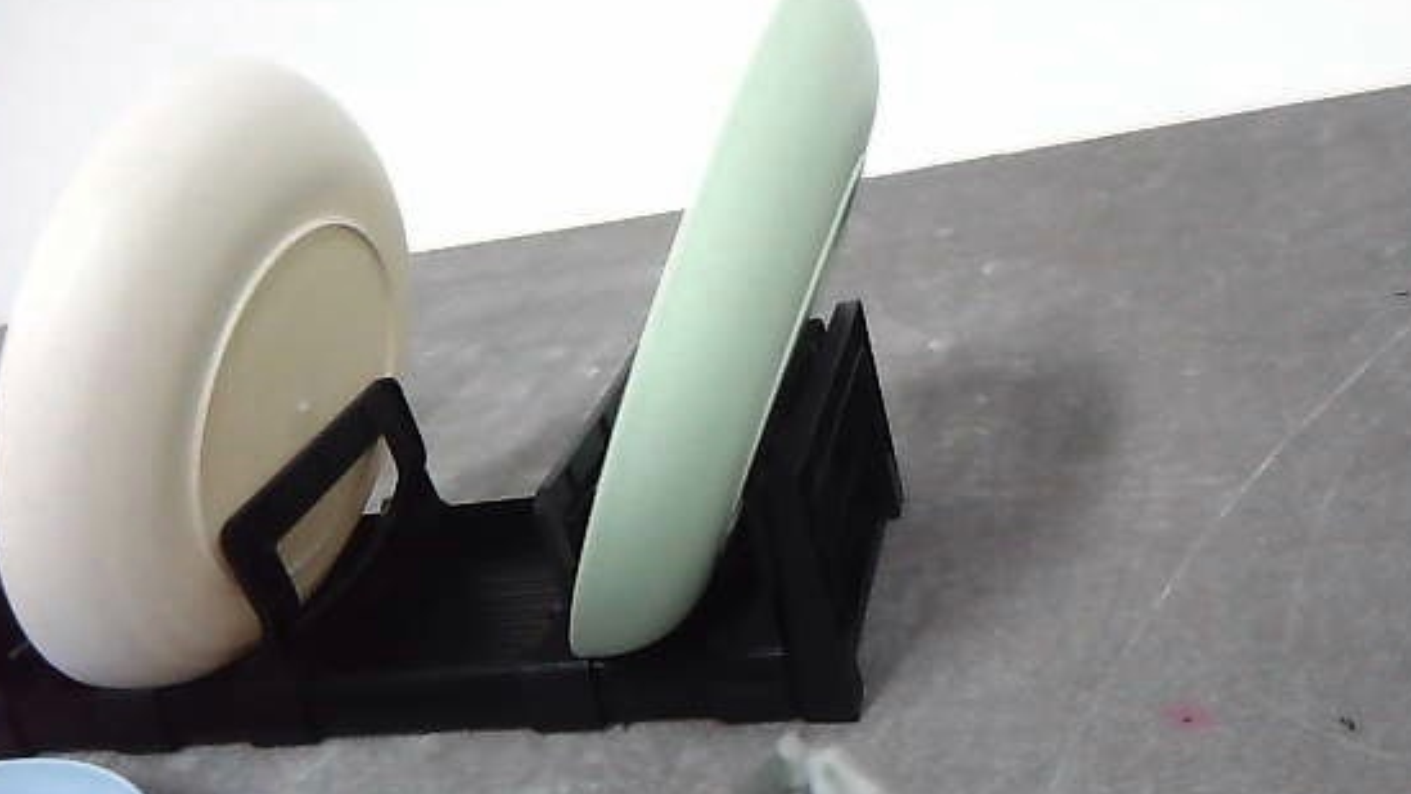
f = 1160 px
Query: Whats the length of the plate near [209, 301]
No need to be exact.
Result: 17 centimeters
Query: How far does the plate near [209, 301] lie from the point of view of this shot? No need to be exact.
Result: 30 centimeters
